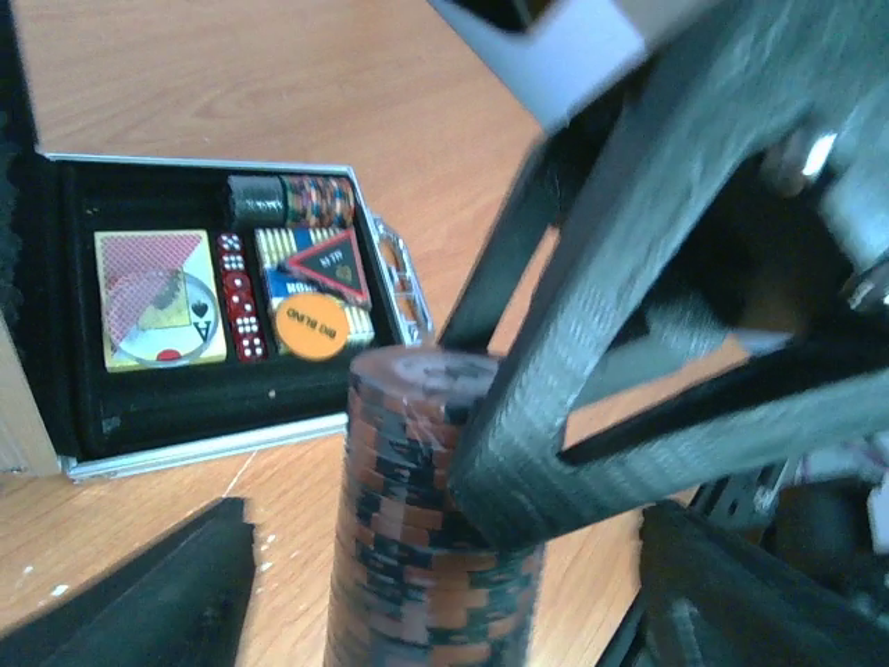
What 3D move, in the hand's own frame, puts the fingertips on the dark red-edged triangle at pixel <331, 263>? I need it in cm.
8.0 centimeters left, 4.2 centimeters down and 29.2 centimeters forward

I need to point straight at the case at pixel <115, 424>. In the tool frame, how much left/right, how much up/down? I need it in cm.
18.2 centimeters left and 9.7 centimeters down

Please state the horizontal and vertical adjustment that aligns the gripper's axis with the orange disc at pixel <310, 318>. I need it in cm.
9.0 centimeters left and 6.9 centimeters down

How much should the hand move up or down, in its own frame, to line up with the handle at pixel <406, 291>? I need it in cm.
8.0 centimeters down

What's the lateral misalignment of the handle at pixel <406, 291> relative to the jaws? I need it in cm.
3.3 centimeters left

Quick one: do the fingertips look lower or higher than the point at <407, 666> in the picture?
higher

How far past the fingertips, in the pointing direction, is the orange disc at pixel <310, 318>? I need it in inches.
about 10.1 inches

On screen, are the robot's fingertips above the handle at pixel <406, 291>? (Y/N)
N

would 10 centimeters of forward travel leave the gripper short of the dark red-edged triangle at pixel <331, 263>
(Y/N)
Y

